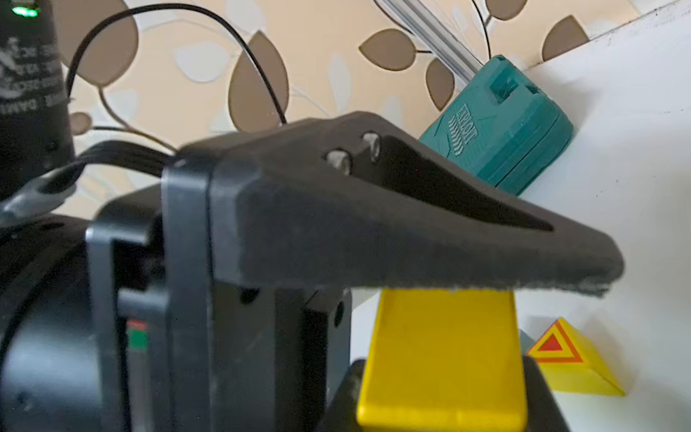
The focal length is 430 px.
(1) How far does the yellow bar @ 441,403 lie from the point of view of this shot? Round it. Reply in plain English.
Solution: The yellow bar @ 441,403 sits 8 cm from the camera.
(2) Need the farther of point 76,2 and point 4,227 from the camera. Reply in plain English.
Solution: Of point 76,2 and point 4,227, the more remote from the camera is point 76,2.
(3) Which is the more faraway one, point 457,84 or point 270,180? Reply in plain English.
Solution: Checking point 457,84 against point 270,180, the farther from the camera turns out to be point 457,84.
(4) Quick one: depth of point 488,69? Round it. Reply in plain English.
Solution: The distance between the lens and point 488,69 is 53 cm.
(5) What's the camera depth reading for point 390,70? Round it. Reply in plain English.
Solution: The scene depth at point 390,70 is 71 cm.
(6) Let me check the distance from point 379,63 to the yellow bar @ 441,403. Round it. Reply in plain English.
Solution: Taking depth into account, point 379,63 and the yellow bar @ 441,403 are 68 cm apart.
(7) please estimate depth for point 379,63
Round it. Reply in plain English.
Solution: The camera sees point 379,63 at a depth of 70 cm.
